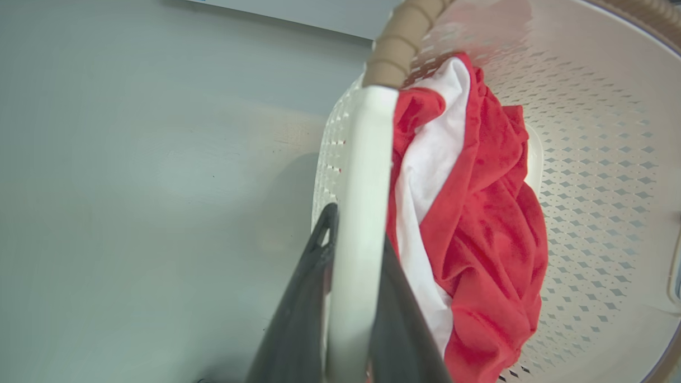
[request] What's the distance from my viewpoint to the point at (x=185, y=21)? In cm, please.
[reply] 38.0 cm
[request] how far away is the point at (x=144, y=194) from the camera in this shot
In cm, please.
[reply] 36.3 cm
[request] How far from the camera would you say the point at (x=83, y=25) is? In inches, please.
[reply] 13.2 in
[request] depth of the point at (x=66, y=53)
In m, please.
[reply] 0.329 m
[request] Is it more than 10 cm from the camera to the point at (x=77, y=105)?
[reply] yes
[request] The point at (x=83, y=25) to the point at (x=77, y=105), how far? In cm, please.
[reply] 10.1 cm
